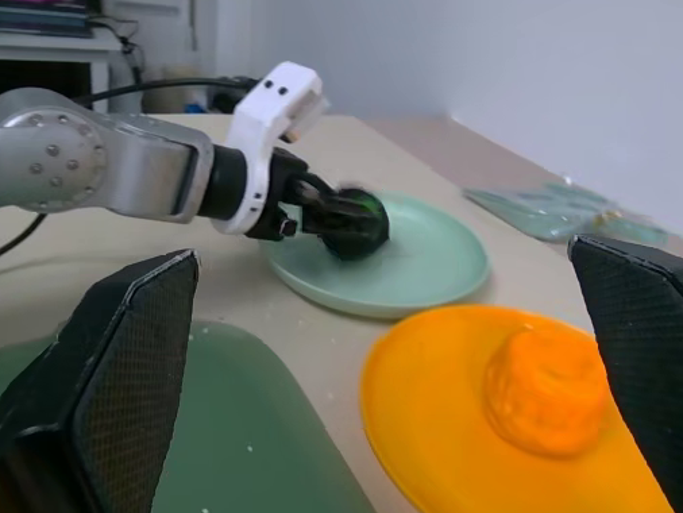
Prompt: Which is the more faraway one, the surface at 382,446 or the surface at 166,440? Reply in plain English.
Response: The surface at 382,446 is more distant.

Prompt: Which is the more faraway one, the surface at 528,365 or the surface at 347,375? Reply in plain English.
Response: I'd go with the surface at 347,375.

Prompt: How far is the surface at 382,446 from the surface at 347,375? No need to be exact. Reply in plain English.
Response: Close to 0.06 metres.

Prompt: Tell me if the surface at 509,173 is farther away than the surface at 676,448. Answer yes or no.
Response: yes

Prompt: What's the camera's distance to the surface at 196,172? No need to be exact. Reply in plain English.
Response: 0.31 metres or so.

